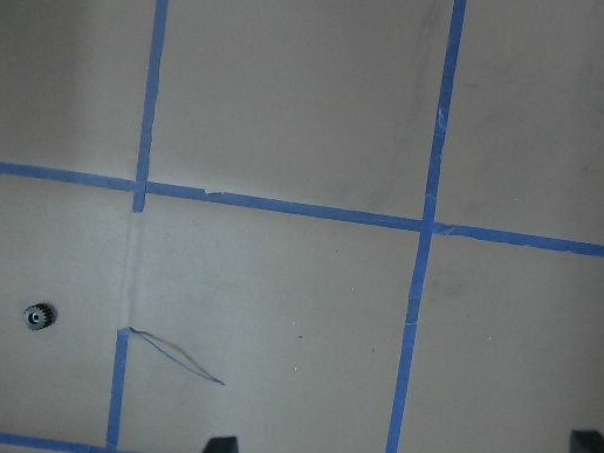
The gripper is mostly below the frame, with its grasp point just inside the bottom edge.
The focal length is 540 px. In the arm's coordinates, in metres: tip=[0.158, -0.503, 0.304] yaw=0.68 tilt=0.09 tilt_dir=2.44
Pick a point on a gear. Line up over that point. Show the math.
Gear: pixel (39, 315)
Spot straight below the gripper: (382, 308)
Error right in the picture ~ -0.294 m
Error up in the picture ~ 0.000 m
Picture right, in the arm's axes = (cos(yaw), sin(yaw)) = (cos(0.68), sin(0.68)) = (0.778, 0.629)
Picture up, in the arm's axes = (-sin(yaw), cos(yaw)) = (-0.629, 0.778)
Move = error right * picture right + error up * picture up = -0.294 * (0.778, 0.629) + 0.000 * (-0.629, 0.778) = (-0.229, -0.185) m
New position = tip + move = (0.158, -0.503) + (-0.229, -0.185) = (-0.071, -0.688) m
Length of the move = sqrt((-0.229)**2 + (-0.185)**2) = 0.294 m
Lined up to begin with (within 0.02 m)? 0.294 >= 0.02, so no
